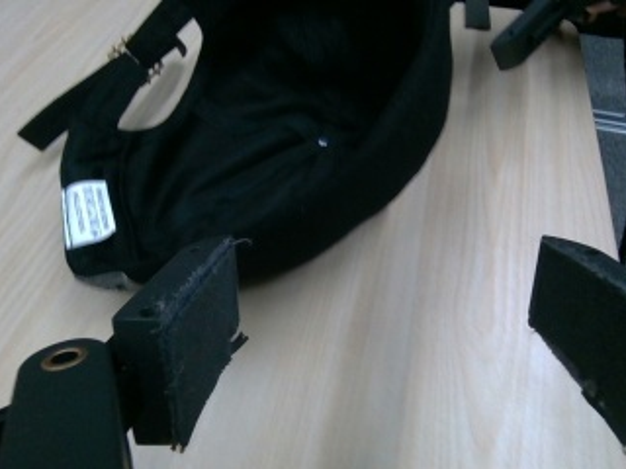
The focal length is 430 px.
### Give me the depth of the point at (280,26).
27.7 cm

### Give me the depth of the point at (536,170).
25.4 cm

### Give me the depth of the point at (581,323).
7.8 cm

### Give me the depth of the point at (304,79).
28.7 cm

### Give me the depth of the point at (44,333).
21.0 cm

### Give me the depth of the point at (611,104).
127.9 cm

